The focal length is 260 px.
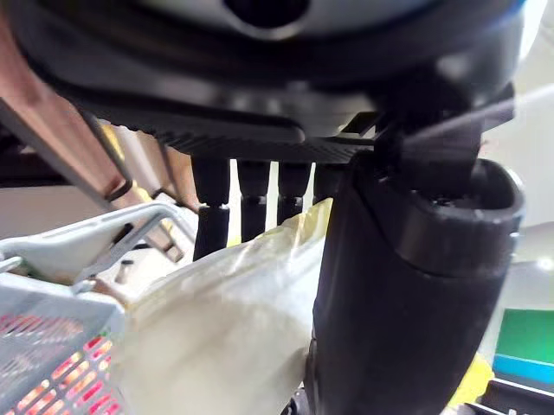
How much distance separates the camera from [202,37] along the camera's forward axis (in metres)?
0.04

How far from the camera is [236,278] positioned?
9.9 cm

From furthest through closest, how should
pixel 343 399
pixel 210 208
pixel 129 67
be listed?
pixel 210 208, pixel 343 399, pixel 129 67

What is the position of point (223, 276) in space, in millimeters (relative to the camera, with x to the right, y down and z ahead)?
(-24, 20, 100)

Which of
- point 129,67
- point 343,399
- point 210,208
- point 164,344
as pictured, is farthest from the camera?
point 210,208

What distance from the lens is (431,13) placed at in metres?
0.04

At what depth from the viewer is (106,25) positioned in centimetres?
3.8

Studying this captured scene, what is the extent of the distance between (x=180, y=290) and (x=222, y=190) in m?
0.06

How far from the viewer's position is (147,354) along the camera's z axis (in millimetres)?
92

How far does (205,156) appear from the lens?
0.10 m

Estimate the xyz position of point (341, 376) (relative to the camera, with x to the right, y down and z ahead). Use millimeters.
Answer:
(14, 38, 65)

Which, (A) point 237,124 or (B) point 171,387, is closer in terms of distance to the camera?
(A) point 237,124

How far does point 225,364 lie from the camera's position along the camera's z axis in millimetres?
89

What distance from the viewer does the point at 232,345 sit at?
91mm

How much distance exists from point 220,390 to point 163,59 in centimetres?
9.5

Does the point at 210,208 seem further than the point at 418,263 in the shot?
Yes

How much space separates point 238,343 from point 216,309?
0.046 ft

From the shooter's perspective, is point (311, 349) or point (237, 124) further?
point (311, 349)

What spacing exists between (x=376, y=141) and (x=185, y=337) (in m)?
0.09

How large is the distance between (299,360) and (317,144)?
7.6 cm

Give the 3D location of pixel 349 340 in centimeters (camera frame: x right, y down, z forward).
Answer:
(1.5, 2.7, 6.1)

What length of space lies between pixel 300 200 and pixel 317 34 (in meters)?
0.11

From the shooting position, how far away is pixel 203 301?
0.311 ft
